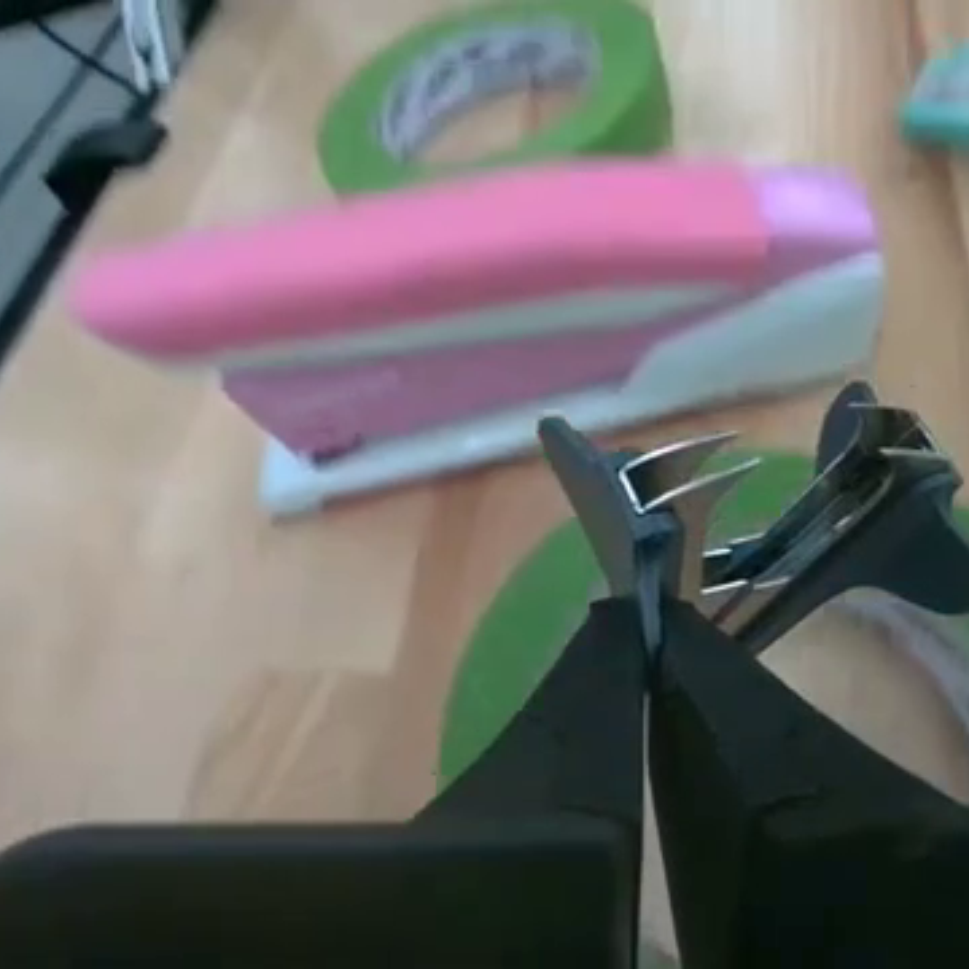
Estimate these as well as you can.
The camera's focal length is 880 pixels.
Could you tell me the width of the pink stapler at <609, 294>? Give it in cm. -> It measures about 6.7 cm.
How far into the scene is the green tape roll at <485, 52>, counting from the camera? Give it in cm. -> Roughly 32.3 cm.
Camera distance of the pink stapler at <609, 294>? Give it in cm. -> It's roughly 18.7 cm from the lens.
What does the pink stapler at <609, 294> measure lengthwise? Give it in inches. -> It comes to about 5.8 in.
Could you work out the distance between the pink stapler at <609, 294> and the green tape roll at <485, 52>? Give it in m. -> Roughly 0.186 m in a straight line.
